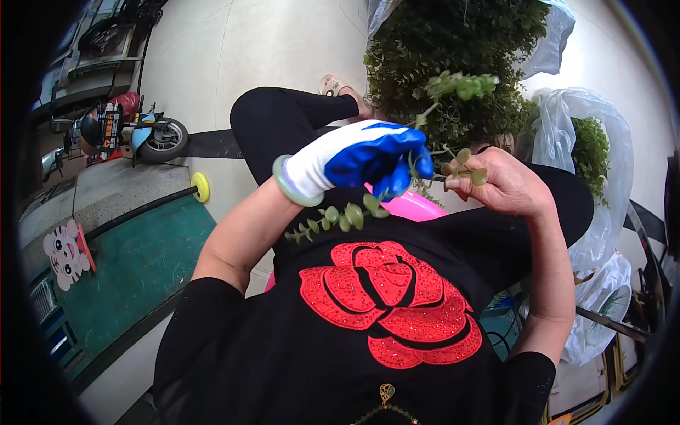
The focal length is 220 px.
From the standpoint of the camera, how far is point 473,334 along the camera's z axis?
16.1 centimetres

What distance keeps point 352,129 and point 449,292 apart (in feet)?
0.68

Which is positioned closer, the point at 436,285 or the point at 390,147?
the point at 390,147

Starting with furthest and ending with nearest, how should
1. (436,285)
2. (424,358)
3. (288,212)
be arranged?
1. (288,212)
2. (436,285)
3. (424,358)

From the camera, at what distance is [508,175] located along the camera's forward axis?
0.17 m

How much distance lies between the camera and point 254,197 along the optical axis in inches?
9.42

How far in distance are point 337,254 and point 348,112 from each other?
0.43 metres

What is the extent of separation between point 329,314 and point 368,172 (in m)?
0.16

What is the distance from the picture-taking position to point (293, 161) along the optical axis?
0.749ft

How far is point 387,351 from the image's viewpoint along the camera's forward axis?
0.507 feet

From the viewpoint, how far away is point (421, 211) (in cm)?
45.3

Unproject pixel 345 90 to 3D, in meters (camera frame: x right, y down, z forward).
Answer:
(-0.019, -0.367, 0.612)

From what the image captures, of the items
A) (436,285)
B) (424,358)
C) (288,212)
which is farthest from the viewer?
(288,212)

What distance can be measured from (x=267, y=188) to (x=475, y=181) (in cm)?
22.5

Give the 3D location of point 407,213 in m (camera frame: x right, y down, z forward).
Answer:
(0.116, 0.011, 0.444)

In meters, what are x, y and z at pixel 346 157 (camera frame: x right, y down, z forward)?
(-0.005, -0.048, 0.204)

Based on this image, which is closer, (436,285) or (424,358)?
(424,358)

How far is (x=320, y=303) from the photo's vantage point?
174mm

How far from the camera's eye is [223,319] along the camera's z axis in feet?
4.58

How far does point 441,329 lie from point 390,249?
0.12 m

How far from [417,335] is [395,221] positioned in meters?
0.20

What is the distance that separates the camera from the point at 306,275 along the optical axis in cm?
20.4

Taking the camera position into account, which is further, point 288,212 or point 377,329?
point 288,212
